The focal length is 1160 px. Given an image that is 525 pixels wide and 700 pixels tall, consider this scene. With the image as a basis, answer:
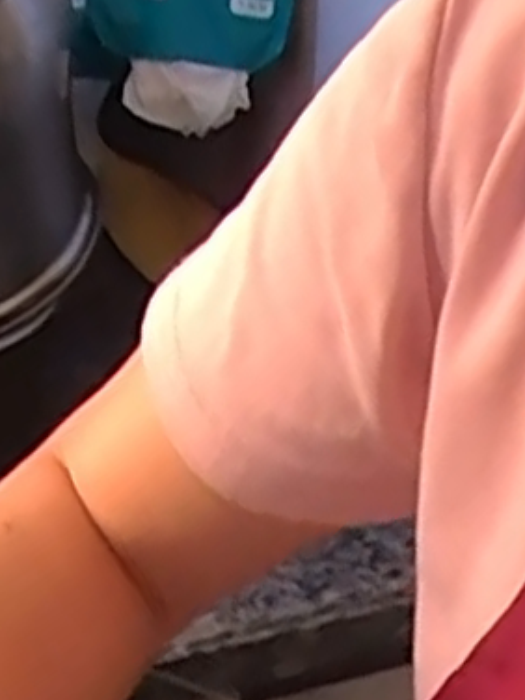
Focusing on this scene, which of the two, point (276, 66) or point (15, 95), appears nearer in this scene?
point (15, 95)

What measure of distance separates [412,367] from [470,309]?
3.9cm

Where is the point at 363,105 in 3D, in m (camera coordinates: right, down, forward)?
(0.024, -0.057, 0.270)

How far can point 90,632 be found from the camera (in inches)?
14.23

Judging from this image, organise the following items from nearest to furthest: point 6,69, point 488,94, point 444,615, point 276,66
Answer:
point 488,94
point 444,615
point 6,69
point 276,66

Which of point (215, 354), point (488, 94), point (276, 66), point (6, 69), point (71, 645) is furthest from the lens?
point (276, 66)

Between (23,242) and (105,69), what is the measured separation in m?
0.228

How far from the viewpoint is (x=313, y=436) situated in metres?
0.309

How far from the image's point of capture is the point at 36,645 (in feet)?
1.140

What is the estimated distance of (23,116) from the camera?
1.996 ft

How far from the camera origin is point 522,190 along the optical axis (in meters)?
0.239

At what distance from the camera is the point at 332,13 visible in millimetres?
789

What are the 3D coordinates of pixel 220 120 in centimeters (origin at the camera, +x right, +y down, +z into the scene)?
(-2.8, -15.3, 76.8)

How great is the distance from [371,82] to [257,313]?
6.9cm

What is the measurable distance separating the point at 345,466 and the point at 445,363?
67 millimetres

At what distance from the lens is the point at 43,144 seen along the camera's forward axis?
0.634m

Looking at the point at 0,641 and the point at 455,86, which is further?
the point at 0,641

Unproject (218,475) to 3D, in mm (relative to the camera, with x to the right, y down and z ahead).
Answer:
(-12, 35, 324)

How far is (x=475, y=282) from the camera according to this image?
0.811ft

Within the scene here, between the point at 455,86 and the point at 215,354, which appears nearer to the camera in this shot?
the point at 455,86

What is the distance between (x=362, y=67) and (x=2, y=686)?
20.0cm

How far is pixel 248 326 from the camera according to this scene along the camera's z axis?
0.308 metres

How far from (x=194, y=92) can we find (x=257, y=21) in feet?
0.221
